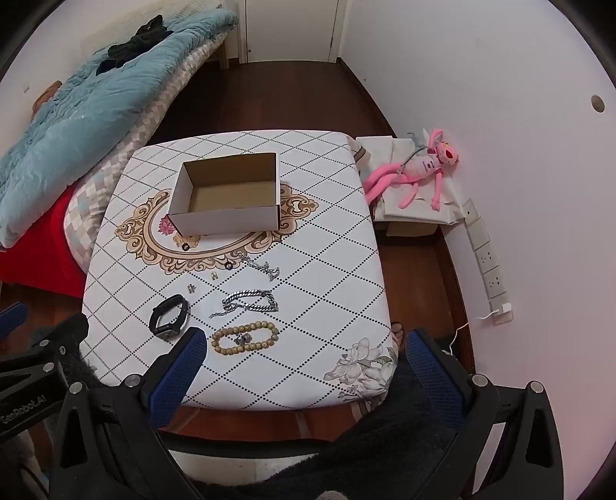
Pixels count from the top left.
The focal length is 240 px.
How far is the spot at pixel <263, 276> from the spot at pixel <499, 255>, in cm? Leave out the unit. 70.2
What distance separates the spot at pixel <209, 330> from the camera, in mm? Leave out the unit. 318
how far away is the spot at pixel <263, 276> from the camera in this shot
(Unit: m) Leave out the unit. 0.358
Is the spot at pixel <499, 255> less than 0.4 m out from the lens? No.
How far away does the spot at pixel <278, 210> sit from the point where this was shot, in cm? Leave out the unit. 34.0
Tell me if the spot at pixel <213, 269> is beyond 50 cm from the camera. No.
